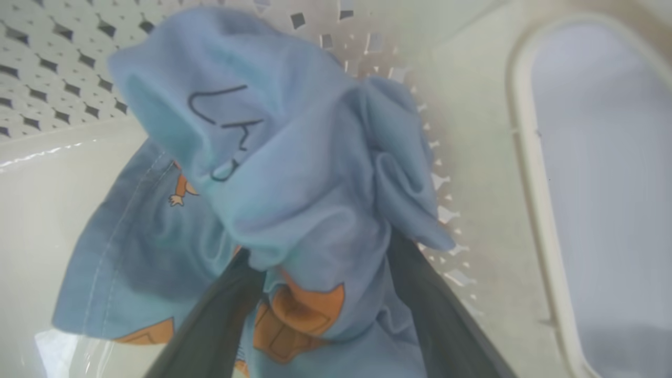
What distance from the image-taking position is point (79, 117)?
0.466ft

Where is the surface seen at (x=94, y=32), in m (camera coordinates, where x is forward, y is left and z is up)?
(0.108, 0.107, 0.076)

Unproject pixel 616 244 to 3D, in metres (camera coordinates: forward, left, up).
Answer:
(0.323, -0.375, -0.057)

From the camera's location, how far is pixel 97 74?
0.420 feet

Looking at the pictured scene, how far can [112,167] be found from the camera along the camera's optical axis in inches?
6.03

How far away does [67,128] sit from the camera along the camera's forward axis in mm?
143

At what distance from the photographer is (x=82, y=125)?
145 millimetres

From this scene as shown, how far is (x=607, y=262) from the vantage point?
1.061ft

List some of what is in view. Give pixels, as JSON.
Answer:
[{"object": "clothes", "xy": [294, 157]}]

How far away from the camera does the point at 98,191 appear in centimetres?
15.2

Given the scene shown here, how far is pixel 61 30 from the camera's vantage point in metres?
0.103
